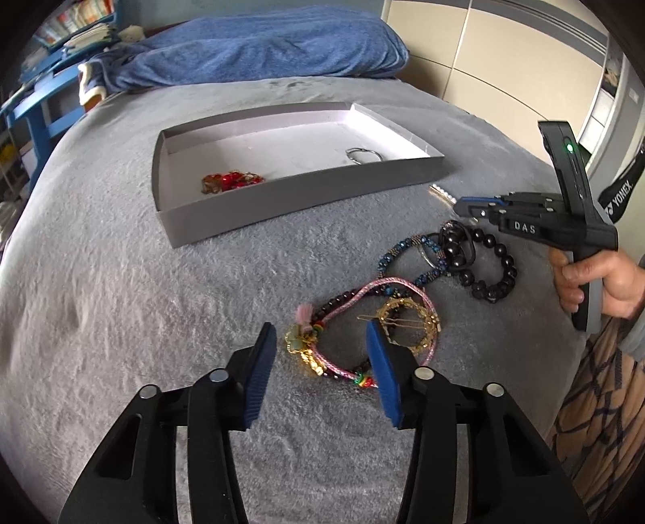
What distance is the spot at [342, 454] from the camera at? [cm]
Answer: 9.4 cm
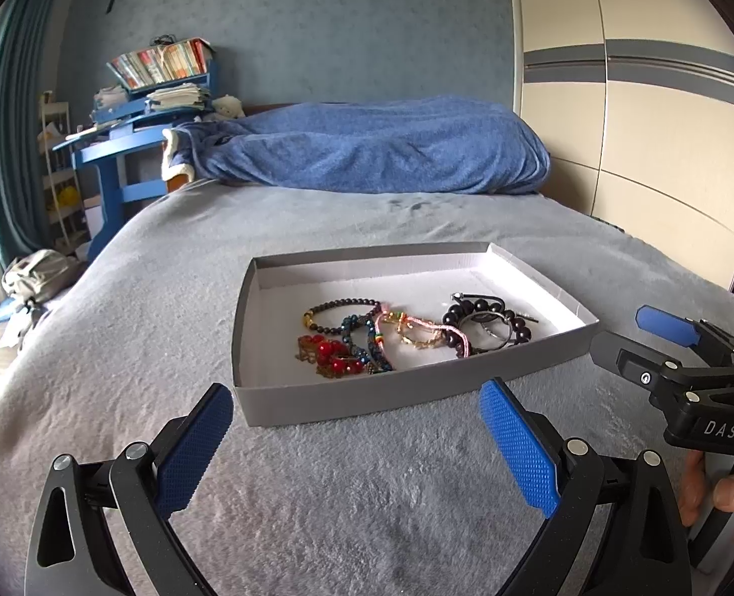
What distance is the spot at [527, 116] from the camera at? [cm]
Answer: 162.2 cm
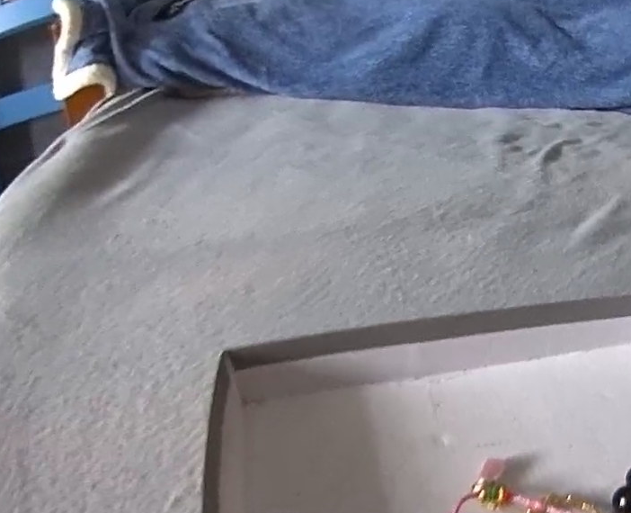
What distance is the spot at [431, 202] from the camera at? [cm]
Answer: 49.0 cm
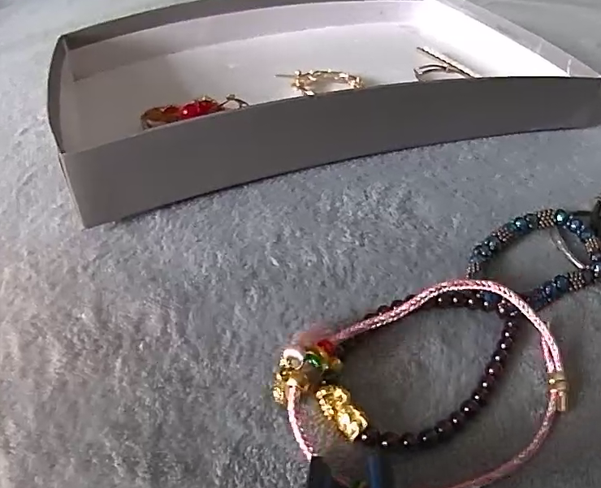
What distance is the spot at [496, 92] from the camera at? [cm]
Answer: 22.8 cm
